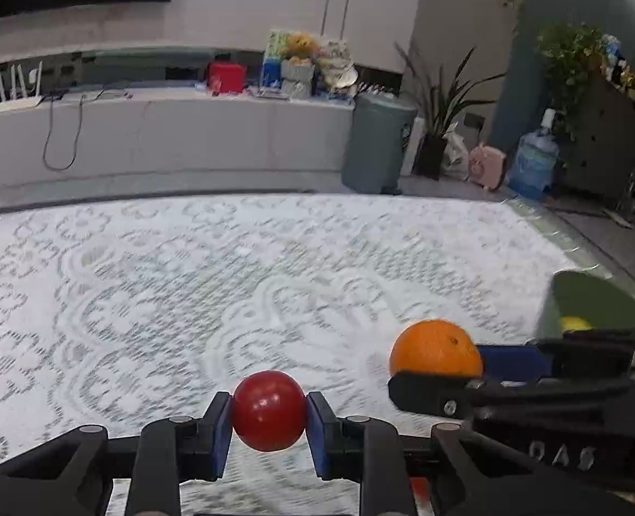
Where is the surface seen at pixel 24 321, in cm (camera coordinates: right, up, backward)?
(-22.4, -4.3, -25.6)

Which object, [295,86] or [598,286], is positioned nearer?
[598,286]

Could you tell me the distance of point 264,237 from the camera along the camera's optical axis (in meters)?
0.42

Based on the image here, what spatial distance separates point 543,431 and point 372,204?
18.67 inches

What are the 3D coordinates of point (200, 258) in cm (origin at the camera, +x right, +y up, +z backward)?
(-10.8, 0.1, -37.0)

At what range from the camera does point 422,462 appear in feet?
0.29

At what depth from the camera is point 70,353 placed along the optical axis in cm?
24.3

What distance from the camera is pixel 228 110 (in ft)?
5.07

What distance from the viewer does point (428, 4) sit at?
6.007ft

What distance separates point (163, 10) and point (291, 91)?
0.68m

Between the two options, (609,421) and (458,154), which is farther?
(458,154)

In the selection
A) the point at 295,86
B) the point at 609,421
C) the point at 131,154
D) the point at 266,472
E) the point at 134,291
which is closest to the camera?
the point at 609,421

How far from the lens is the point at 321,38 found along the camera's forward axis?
1755 millimetres

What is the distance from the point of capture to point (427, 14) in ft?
6.11

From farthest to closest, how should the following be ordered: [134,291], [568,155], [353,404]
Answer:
[568,155] > [134,291] > [353,404]

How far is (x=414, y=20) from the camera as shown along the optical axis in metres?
1.87

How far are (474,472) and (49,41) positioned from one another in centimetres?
189.5

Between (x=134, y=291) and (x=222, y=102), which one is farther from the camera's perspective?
(x=222, y=102)

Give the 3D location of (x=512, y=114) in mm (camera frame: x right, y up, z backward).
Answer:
(1311, 974, -2415)

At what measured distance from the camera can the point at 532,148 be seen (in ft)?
7.41

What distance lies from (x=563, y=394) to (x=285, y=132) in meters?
1.70

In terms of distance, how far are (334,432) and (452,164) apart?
89.89 inches

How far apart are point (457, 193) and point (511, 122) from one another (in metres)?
0.90
